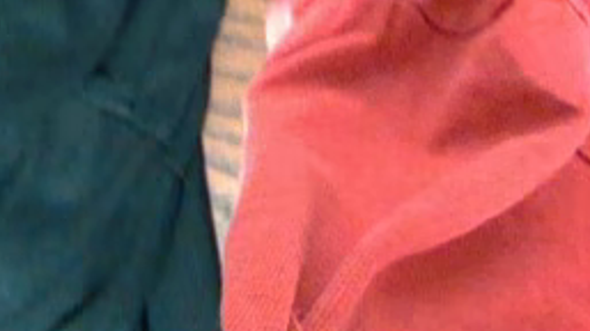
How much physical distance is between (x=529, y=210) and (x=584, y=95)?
3.7 cm

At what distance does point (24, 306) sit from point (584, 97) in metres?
0.195

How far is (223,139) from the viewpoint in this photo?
0.858 feet

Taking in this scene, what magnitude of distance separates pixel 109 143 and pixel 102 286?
52 mm

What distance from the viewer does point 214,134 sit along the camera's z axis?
26.2cm

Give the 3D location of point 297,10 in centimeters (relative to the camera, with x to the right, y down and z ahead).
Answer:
(0.0, -5.0, 24.2)

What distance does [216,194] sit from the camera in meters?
0.263

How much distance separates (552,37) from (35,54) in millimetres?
161

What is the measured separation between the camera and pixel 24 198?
0.249m

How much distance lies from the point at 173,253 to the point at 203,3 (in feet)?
0.285

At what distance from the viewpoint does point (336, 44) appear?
0.231 meters

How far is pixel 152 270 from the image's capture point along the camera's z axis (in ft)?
0.855

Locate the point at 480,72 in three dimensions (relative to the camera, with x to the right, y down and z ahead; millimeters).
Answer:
(53, -27, 223)

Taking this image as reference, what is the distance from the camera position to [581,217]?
0.230 meters

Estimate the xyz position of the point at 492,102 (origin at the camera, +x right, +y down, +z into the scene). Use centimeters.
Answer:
(5.6, -1.8, 22.1)

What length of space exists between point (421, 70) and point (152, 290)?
0.119 metres

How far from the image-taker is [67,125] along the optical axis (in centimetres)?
24.5

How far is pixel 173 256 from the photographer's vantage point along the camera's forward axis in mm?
261
